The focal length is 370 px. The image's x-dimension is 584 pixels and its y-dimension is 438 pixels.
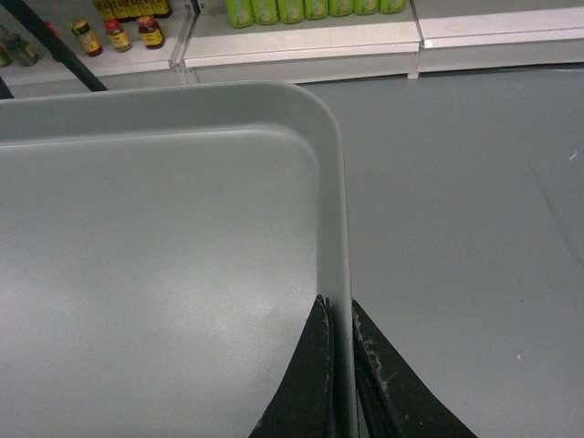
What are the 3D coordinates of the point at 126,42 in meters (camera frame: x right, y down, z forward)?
(-0.673, -0.718, 1.426)

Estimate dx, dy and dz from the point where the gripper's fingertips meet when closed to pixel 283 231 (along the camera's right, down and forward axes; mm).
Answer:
(-14, -21, 19)

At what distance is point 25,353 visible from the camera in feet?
0.35

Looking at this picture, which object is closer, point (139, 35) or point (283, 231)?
point (283, 231)

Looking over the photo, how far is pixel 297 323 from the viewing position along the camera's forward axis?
10.3 centimetres

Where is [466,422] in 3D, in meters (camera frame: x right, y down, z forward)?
(0.359, 0.419, 0.761)

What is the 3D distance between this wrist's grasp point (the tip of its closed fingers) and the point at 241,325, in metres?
0.03

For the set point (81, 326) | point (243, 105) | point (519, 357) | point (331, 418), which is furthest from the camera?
point (519, 357)

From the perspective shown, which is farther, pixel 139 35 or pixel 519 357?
pixel 139 35

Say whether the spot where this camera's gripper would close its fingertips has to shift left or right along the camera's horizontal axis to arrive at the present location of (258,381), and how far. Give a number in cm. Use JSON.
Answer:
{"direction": "left", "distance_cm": 1.9}

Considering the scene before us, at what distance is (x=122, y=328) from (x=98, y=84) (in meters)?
1.41

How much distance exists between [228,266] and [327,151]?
5.0 cm

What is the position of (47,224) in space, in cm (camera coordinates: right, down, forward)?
(-9.0, 0.0, 13.0)

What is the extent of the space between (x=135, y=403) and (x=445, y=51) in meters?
1.47

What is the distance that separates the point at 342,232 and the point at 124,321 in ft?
0.23

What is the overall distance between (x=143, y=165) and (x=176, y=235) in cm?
3.6

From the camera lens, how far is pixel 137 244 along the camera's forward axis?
123mm

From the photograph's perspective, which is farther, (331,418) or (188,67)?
(188,67)

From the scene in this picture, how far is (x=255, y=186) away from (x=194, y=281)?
1.52 inches

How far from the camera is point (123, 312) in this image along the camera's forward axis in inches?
4.37

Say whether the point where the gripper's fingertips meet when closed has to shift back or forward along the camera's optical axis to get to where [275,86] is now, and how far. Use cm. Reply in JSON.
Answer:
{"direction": "forward", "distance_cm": 2.4}

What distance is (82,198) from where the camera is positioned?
0.442 ft

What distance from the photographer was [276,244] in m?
0.12

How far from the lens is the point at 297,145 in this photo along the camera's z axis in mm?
136

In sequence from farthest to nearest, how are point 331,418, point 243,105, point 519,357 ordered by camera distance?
1. point 519,357
2. point 243,105
3. point 331,418

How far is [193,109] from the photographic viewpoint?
0.447ft

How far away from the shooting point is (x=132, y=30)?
1541 mm
